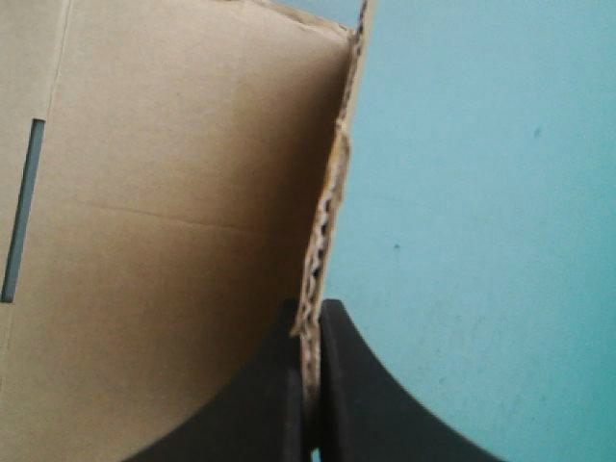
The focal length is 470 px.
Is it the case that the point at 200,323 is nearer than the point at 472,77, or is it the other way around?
the point at 200,323

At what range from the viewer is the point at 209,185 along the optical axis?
16.8 cm

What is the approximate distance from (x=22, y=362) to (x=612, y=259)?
25.7 cm

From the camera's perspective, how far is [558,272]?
22.6 cm

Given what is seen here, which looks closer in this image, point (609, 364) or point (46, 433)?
point (46, 433)

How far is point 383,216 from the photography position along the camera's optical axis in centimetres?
19.7

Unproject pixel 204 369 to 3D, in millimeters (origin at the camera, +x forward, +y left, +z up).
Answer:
(169, 36, -57)

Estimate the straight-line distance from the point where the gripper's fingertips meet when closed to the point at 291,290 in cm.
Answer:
5.5

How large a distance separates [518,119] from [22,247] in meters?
0.20

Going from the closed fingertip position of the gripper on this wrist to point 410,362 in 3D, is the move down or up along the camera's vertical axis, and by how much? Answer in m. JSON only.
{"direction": "down", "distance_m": 0.033}

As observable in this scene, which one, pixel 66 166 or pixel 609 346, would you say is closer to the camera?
pixel 66 166

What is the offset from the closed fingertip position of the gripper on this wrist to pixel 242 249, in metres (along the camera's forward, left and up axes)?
(0.050, 0.025, 0.017)

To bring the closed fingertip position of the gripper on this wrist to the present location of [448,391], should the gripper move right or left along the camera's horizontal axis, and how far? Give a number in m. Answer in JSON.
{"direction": "right", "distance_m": 0.060}

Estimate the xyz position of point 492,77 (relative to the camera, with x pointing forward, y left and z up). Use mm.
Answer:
(211, -82, 58)

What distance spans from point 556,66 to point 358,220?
4.81 inches

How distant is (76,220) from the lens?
155 mm

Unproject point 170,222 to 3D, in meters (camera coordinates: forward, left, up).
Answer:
(0.164, 0.047, -0.005)

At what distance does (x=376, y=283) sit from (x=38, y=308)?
12.2 centimetres

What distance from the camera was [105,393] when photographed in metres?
0.16

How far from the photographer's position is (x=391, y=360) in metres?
0.20

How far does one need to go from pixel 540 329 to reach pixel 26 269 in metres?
0.21

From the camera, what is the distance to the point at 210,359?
170 millimetres

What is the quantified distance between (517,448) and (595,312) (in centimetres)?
7.5

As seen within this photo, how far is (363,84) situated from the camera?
193 millimetres

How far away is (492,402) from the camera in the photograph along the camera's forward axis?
8.53 inches
